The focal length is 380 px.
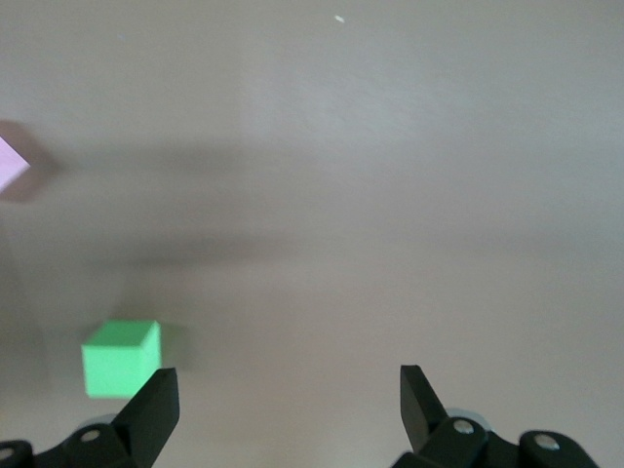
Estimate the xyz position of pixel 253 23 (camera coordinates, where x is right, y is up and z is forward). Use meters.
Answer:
(-0.062, 0.214, 0.379)

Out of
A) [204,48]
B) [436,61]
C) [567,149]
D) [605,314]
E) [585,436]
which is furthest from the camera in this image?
[585,436]

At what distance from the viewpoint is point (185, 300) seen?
45.0 centimetres

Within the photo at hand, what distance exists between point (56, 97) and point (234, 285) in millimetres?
270

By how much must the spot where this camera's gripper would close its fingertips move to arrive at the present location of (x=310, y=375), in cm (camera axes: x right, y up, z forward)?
(0.6, -12.4, 32.9)

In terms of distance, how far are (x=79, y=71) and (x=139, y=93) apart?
6.0cm

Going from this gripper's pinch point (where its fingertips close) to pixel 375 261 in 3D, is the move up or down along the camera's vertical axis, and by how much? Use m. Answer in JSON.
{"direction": "up", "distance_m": 0.028}

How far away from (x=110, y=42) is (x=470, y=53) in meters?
0.37

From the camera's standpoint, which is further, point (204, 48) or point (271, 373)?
point (271, 373)

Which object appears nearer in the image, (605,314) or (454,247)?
(454,247)

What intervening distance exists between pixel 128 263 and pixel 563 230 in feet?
1.74

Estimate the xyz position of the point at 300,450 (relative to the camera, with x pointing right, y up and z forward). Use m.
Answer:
(-0.019, -0.301, 0.524)

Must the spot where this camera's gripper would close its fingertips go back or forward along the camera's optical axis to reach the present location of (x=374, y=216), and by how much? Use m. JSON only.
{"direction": "forward", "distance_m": 0.280}

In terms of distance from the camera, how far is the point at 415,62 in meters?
0.40

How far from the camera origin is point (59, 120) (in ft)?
1.27

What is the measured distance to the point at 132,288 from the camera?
43.9cm

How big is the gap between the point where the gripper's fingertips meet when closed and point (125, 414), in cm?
6.8

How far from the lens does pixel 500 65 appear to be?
0.41 meters

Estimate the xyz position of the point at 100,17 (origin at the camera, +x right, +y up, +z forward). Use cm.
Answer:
(-20.8, 21.3, 36.5)

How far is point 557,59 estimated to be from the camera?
0.42 metres

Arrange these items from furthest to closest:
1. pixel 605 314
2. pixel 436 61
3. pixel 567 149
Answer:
pixel 605 314
pixel 567 149
pixel 436 61

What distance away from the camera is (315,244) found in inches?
17.56

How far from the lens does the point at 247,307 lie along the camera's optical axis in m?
0.46

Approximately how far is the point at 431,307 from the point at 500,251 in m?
0.11

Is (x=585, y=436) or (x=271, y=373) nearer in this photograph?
(x=271, y=373)

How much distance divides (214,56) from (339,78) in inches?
5.15

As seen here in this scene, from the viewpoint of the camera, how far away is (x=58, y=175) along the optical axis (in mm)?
400
